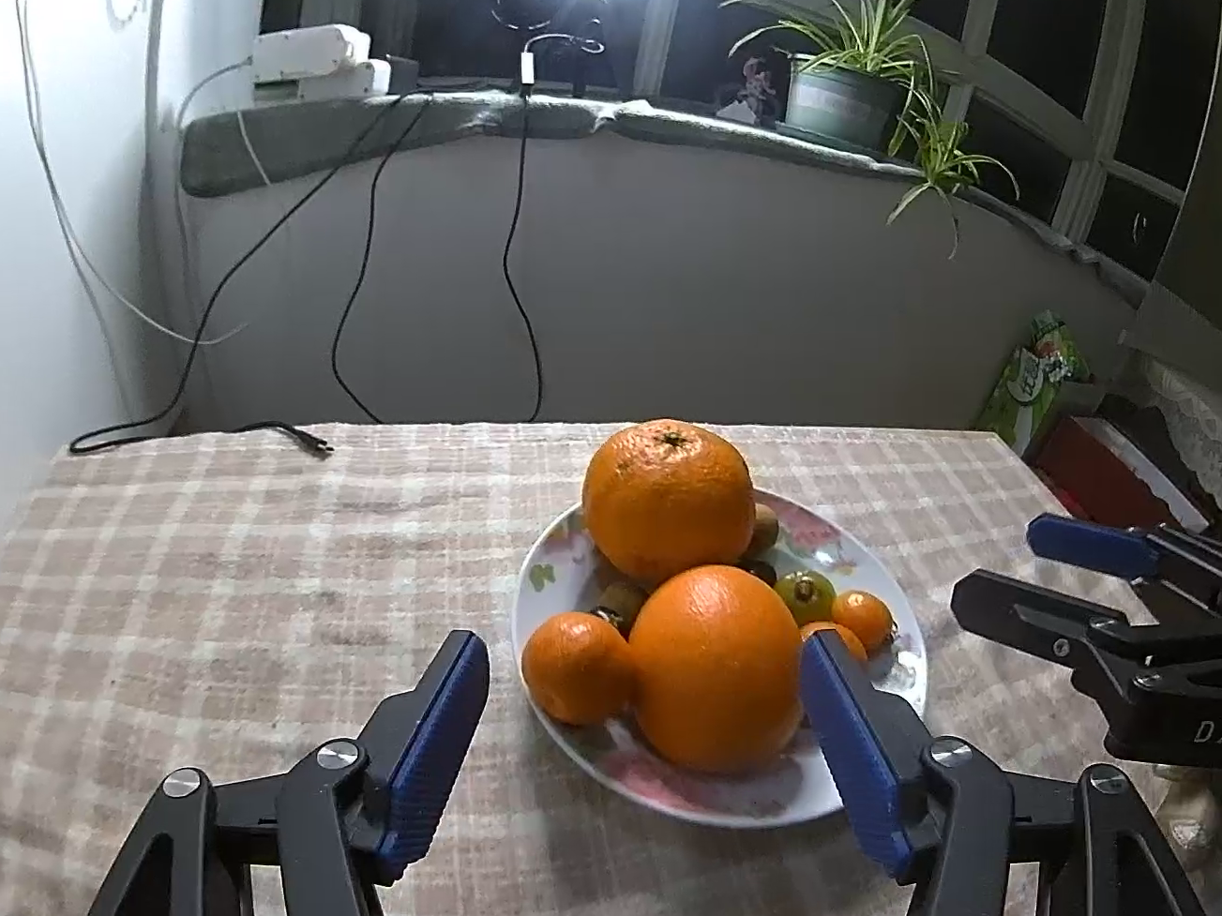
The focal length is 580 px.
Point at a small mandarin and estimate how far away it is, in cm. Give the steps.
Pixel: (576, 668)
Edges: (523, 677), (632, 661)
Span in the image = √((632 - 523)² + (677 - 661)²) = 110 px
Physical span ≈ 3.5 cm
Depth = focal length · physical span / span in the image = 580 · 3.5 / 110 = 18.5 cm
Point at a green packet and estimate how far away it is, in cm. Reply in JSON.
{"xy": [1036, 380], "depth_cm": 76.2}
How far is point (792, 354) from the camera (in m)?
0.71
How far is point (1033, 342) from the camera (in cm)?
76.9
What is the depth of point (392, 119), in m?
0.41
